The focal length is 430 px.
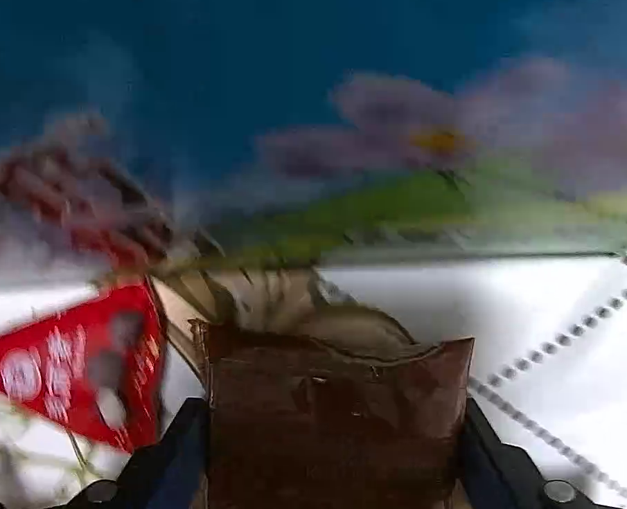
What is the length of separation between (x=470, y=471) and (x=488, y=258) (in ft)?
0.19

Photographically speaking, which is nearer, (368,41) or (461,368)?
(368,41)

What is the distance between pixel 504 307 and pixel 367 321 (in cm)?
3.8

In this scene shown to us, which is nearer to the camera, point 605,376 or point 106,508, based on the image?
point 106,508

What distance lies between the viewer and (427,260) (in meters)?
0.12

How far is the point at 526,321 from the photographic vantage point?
0.10m

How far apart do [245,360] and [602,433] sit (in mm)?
100

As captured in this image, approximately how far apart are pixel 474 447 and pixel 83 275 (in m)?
0.13

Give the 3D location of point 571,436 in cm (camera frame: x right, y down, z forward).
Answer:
(7.1, 4.9, 9.4)

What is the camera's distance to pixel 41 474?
123 mm

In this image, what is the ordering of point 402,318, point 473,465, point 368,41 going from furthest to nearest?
point 402,318 > point 473,465 > point 368,41

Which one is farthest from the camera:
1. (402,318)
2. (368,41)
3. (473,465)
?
(402,318)

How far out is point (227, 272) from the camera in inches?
4.85

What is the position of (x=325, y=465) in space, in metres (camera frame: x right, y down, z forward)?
(0.002, 0.049, 0.092)

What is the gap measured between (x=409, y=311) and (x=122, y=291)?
86 mm

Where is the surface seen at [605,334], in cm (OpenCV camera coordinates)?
(8.0, 2.0, 9.5)

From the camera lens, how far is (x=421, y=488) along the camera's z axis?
86 millimetres

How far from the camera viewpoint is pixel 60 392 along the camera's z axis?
118 mm

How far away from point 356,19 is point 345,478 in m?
0.09

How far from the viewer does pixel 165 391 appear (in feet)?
0.40

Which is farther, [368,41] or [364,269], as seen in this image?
[364,269]

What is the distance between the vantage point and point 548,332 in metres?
0.10

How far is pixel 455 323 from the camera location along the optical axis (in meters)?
0.11
